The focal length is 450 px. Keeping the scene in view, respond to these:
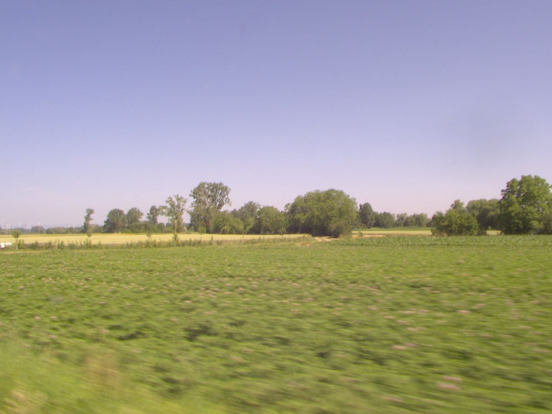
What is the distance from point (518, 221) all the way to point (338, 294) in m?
73.4

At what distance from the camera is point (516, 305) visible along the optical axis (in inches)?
410

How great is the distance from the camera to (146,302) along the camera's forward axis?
1035 cm

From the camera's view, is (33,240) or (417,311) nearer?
(417,311)

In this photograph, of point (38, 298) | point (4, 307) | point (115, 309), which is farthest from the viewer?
point (38, 298)

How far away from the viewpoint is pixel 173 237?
74793mm

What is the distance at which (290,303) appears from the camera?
35.3 ft

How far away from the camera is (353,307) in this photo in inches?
406

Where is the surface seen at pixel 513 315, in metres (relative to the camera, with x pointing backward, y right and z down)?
(-9.02, 4.83, 2.12)

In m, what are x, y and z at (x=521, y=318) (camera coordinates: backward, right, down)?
(-8.52, 4.71, 2.07)

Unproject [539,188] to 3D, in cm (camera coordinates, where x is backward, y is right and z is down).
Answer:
(-7496, 4401, -295)

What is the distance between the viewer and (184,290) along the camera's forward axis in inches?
513

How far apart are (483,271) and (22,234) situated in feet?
190

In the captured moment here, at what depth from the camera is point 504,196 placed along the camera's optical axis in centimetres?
7924

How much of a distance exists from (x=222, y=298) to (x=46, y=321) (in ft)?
14.8

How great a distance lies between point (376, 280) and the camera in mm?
16417

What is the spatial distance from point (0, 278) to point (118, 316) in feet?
32.1

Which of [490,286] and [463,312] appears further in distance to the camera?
[490,286]

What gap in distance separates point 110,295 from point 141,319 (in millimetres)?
3332

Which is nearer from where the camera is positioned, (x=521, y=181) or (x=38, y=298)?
(x=38, y=298)

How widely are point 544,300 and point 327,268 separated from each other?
11.0m

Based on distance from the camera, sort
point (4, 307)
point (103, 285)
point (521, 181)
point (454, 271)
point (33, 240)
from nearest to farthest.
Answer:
point (4, 307)
point (103, 285)
point (454, 271)
point (33, 240)
point (521, 181)

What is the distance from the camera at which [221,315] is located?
8.54m
